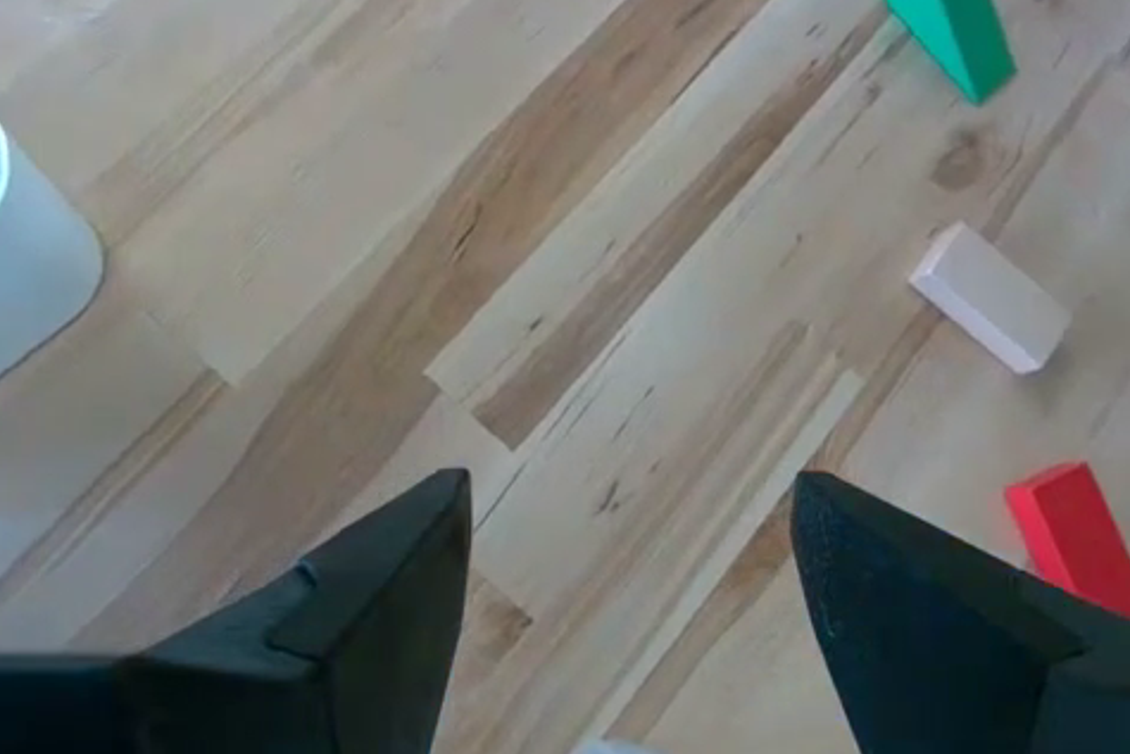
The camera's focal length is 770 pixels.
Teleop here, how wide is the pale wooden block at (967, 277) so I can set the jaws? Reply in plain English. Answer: A gripper closing on the pale wooden block at (967, 277) needs an opening of about 3.2cm.
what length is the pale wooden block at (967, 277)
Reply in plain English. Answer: The object referred to as the pale wooden block at (967, 277) is roughly 6.3cm long.
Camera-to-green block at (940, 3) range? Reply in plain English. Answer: Relative to the camera, the green block at (940, 3) sits at a depth of 32.2cm.
